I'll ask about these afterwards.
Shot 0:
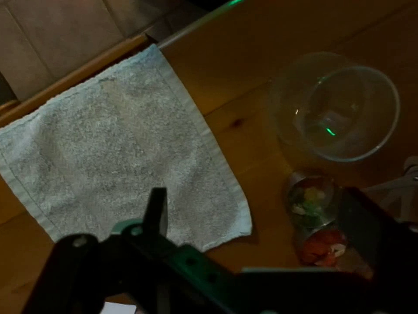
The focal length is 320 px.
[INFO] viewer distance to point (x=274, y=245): 40.4 cm
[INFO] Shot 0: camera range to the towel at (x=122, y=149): 35.3 cm
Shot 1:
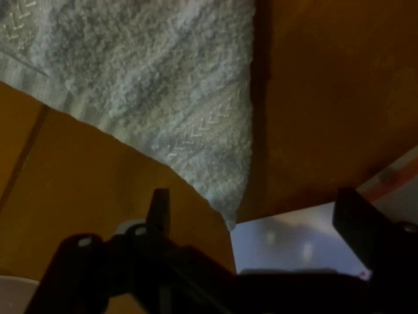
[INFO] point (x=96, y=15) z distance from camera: 13.9 cm
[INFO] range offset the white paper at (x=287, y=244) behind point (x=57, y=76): 4.5 cm
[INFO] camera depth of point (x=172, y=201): 20.4 cm
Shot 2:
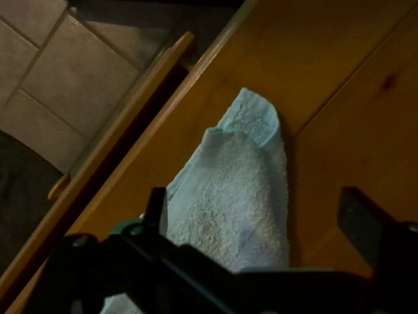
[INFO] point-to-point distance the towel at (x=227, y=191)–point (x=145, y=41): 99.4 cm
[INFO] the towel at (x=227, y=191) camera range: 24.7 cm
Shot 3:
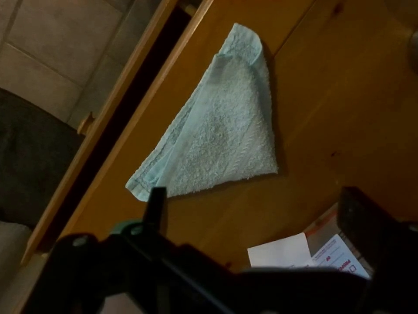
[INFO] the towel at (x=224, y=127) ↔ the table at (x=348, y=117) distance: 14.3 cm
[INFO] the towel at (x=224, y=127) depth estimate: 36.0 cm
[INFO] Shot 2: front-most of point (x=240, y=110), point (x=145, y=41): point (x=240, y=110)
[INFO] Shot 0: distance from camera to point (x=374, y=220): 13.1 cm
